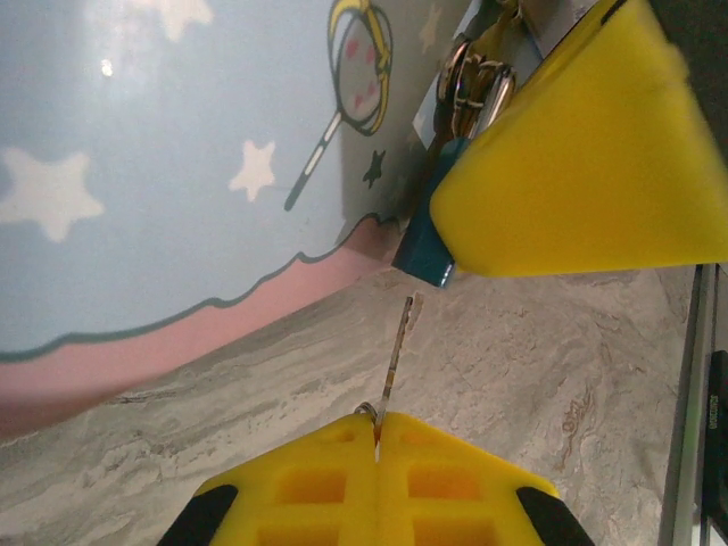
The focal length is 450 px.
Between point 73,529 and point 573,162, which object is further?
point 73,529

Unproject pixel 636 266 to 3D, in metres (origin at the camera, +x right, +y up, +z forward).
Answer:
(0.037, 0.001, 0.062)

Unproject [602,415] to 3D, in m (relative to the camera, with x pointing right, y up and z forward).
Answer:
(0.147, -0.090, 0.280)

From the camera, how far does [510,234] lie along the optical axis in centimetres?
7.0

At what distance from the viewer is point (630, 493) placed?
262 mm

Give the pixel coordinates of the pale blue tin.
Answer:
[172,149]

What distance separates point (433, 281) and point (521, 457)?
7.15 inches

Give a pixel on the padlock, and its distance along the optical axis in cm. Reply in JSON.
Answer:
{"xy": [423, 249], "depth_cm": 8.0}

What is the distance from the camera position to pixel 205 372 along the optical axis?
0.15 metres

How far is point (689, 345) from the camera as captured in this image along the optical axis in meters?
0.42

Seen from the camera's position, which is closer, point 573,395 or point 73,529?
point 73,529

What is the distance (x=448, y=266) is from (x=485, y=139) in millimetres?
22

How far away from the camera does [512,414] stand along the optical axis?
233 millimetres

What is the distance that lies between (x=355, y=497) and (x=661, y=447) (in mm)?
331

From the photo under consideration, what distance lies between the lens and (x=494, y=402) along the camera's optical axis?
0.23m

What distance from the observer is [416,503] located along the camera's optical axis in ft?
0.20

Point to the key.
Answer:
[395, 356]

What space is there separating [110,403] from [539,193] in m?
0.13

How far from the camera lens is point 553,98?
0.197 ft

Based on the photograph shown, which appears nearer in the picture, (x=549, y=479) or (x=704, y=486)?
(x=549, y=479)
